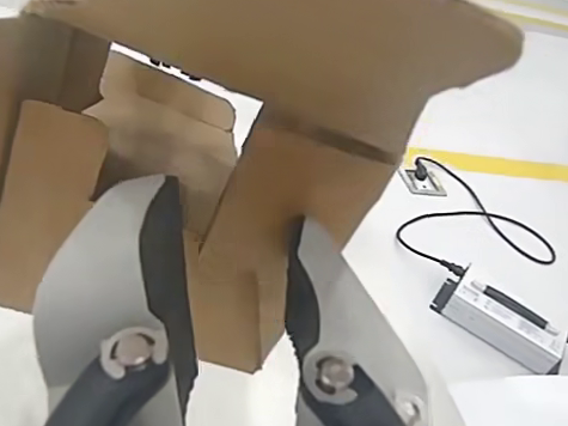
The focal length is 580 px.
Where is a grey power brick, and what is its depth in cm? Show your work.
Location: (496, 310)
Endpoints: (444, 284), (560, 361)
Span in the image = sqrt((560 - 444)^2 + (361 - 284)^2) = 139 px
Actual span: about 27.5 cm
Distance from the camera = focal length * actual span / span in the image = 580 * 27.5 / 139 = 114.7 cm
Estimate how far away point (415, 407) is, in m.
0.085
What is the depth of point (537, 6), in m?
3.322
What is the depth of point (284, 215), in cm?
12.3
